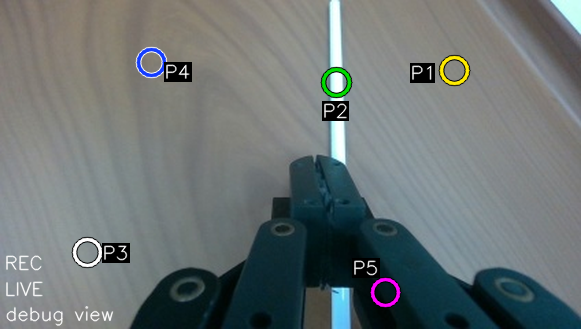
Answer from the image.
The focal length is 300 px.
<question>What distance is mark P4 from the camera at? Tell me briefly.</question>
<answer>Close to 0.13 metres.</answer>
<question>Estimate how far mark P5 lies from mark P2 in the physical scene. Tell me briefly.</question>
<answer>Just about 0.09 metres.</answer>
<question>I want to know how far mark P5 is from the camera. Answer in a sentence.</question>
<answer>Mark P5 sits about 0.05 metres away.</answer>
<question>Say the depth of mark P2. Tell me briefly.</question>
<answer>0.12 metres or so.</answer>
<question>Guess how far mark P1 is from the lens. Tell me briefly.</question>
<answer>0.12 metres from the camera.</answer>
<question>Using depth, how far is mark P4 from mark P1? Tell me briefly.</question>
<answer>Approximately 0.13 metres.</answer>
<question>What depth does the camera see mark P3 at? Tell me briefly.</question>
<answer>Looks like 0.12 metres.</answer>
